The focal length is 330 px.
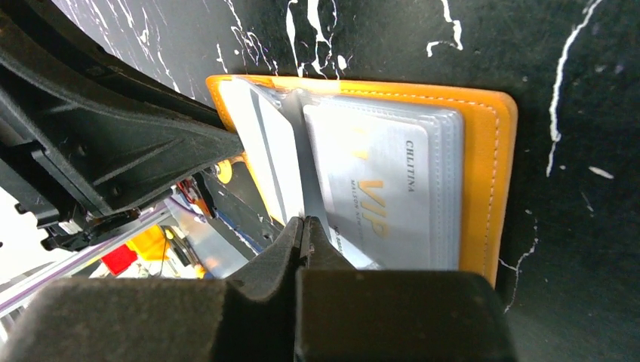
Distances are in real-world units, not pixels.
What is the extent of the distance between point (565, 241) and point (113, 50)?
415 mm

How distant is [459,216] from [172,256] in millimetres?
1086

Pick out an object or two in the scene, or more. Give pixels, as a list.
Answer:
- clear pocket [445,173]

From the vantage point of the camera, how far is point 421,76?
9.4 centimetres

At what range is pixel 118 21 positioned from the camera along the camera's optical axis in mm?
278

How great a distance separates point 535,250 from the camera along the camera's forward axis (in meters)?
0.096

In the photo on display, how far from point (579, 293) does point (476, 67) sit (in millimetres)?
71

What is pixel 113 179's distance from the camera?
16.7 centimetres

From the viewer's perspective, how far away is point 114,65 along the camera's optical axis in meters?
0.169

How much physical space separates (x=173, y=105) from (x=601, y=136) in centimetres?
19.1

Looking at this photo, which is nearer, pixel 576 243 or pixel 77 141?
pixel 576 243

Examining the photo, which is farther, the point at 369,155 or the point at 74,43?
the point at 74,43

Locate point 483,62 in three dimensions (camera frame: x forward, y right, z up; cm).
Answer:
(7.9, 4.0, 3.0)

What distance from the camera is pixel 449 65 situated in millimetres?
86

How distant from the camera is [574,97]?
6.9cm

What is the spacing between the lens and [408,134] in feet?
0.304

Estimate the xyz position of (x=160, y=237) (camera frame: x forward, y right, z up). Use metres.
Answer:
(0.908, -0.447, -0.147)

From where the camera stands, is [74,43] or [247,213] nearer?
[74,43]
